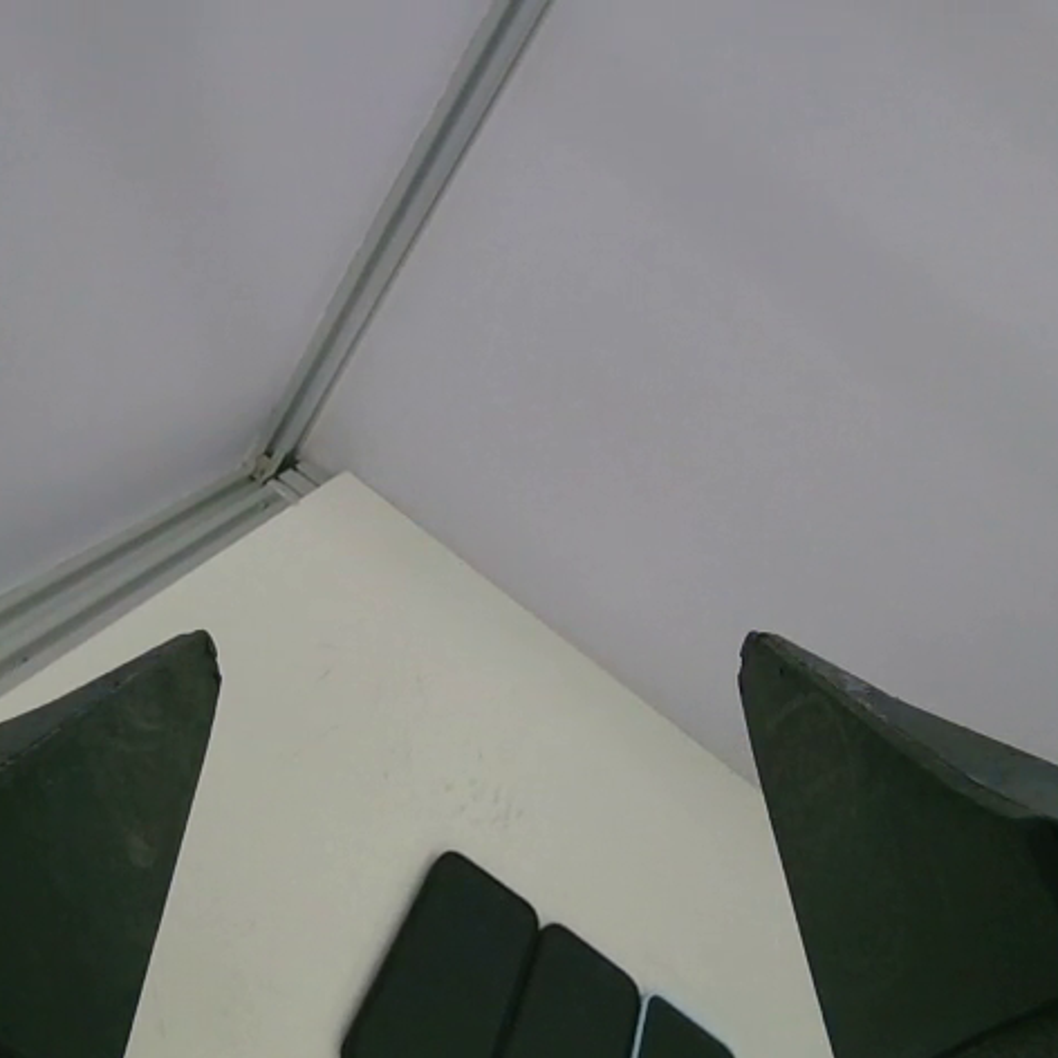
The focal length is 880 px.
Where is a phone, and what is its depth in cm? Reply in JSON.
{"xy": [440, 1007], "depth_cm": 45.4}
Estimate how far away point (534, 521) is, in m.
0.77
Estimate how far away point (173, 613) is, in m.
0.57
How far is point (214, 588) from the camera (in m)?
0.61
